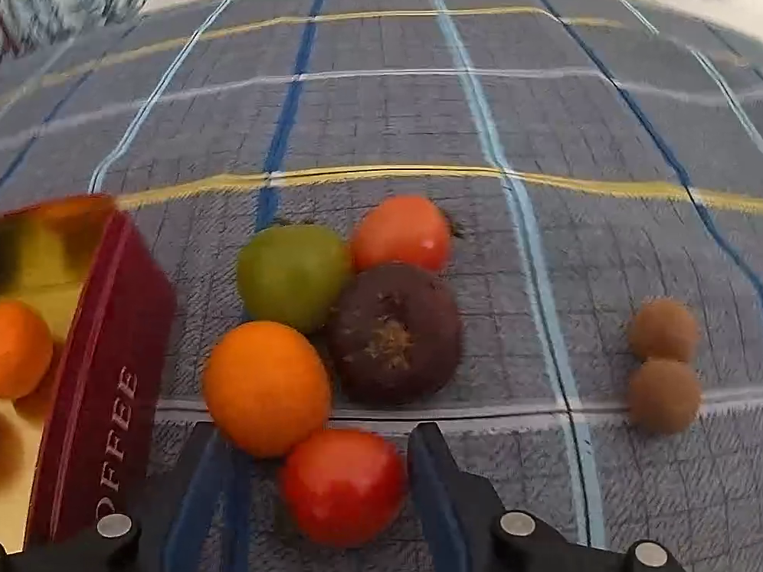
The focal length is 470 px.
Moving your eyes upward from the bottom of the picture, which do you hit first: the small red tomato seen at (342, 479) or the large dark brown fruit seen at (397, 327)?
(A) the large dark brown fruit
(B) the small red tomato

B

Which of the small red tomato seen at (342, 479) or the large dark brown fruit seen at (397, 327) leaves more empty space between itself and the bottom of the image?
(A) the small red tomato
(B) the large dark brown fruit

B

